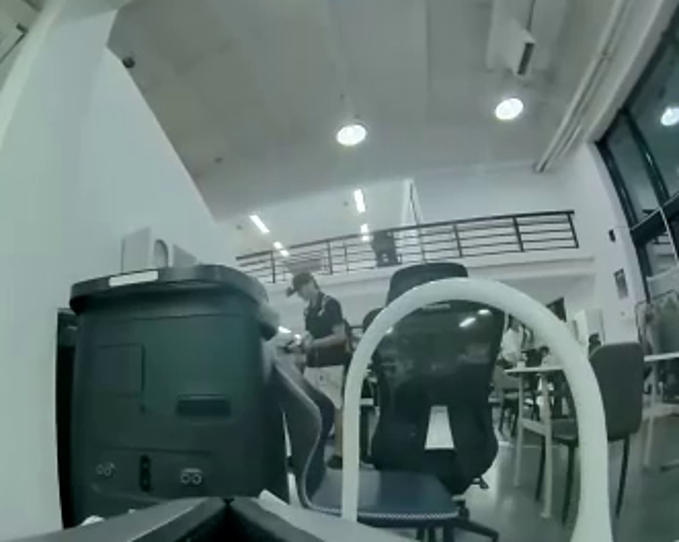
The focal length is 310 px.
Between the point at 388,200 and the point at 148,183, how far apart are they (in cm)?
511.5

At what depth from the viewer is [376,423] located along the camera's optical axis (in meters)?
1.22

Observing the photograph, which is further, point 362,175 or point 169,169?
point 362,175

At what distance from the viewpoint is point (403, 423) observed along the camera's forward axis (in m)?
1.17

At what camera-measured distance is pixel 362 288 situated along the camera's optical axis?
6.21m

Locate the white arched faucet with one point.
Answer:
[589,448]

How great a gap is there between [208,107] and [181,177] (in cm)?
296.9

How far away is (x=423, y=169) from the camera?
659.5 centimetres

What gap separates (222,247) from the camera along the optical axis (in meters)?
3.89

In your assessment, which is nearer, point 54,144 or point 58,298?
point 58,298

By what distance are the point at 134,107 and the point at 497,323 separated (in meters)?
3.38

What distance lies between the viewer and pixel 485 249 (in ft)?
19.99

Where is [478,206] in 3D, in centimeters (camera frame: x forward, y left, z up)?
(632.7, -270.9, 128.3)

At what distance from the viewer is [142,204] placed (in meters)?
2.28

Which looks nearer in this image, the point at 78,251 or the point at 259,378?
the point at 259,378

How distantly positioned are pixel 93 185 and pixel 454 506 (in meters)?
2.52

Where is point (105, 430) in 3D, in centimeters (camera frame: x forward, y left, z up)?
(52.0, 53.9, -36.6)

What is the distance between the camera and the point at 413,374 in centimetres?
116.2
